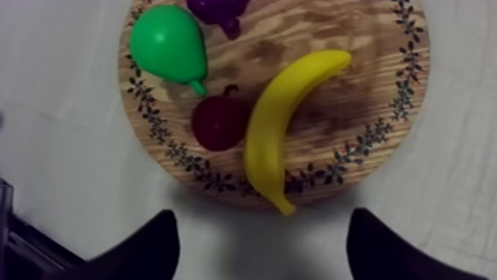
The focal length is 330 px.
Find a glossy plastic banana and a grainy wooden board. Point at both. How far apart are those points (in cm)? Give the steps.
Glossy plastic banana: pixel (274, 125), depth ≈ 26.5 cm
Grainy wooden board: pixel (366, 91), depth ≈ 29.0 cm
Offset in the image plane ≈ 9.0 cm
Depth offset = 29.0 − 26.5 = 2.5 cm
Distance = √(offset in the image plane² + depth offset²) = √(9.0² + 2.5²) = 9.3 cm
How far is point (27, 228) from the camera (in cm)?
33.3
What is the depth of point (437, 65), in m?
0.291
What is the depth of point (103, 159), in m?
0.319
